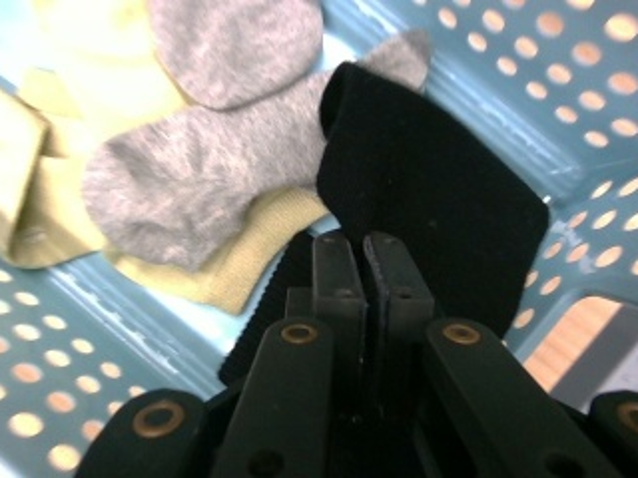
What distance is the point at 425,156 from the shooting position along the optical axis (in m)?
0.169

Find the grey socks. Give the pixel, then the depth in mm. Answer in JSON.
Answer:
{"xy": [192, 180], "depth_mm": 166}

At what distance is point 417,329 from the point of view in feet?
0.254

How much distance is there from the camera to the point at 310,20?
183mm

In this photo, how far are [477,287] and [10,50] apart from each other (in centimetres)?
22.5

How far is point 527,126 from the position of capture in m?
0.184

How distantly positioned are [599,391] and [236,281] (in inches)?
5.19

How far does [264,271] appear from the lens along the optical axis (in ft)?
0.619

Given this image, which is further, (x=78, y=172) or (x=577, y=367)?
(x=78, y=172)

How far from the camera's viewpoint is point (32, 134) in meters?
0.182

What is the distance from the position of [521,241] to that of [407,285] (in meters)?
0.112

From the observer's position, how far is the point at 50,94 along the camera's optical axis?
188mm

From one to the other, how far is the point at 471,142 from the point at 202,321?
0.451 ft

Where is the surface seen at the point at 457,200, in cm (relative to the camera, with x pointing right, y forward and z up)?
(5.4, 17.1, 1.5)

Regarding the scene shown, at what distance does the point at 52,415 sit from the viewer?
0.136m

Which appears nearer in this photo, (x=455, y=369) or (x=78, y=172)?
(x=455, y=369)

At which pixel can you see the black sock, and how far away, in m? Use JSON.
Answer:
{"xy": [431, 188], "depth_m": 0.169}

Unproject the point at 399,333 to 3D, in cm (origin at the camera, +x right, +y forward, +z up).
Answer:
(1.4, 7.8, -1.7)

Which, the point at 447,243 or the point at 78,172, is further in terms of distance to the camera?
the point at 78,172
